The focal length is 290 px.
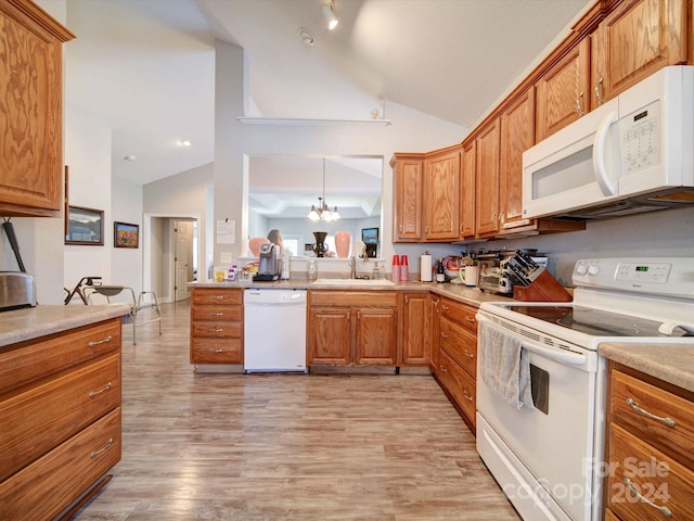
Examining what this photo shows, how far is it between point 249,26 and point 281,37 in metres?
0.32

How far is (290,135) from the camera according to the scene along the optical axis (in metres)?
3.23

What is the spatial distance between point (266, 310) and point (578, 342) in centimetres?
229

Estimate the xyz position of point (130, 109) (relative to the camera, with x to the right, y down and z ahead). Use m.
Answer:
(-3.20, -2.24, 4.25)

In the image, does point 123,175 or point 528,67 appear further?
point 123,175

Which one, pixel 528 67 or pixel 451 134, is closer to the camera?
pixel 528 67

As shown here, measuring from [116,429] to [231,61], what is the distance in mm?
3575

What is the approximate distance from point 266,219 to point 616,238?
10455 mm

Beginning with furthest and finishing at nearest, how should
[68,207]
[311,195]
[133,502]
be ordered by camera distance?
[311,195], [68,207], [133,502]

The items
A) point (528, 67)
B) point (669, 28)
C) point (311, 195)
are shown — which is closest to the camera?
point (669, 28)

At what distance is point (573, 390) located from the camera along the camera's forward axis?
949mm

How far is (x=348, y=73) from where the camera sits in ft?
10.3

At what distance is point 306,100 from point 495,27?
284 centimetres

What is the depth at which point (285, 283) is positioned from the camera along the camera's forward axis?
276 centimetres

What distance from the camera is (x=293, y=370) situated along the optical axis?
2.71 metres

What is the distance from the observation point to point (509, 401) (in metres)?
1.22

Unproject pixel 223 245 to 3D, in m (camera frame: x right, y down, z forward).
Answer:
(-1.35, -0.16, 3.16)

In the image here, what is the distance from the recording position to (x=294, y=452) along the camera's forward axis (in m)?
1.64

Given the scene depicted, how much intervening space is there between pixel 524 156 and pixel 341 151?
78.8 inches

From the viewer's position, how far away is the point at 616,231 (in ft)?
5.04

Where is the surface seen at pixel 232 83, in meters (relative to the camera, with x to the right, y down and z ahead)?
(-1.28, -1.98, 3.21)

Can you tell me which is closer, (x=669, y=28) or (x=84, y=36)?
(x=669, y=28)

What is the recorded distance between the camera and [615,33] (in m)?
1.21
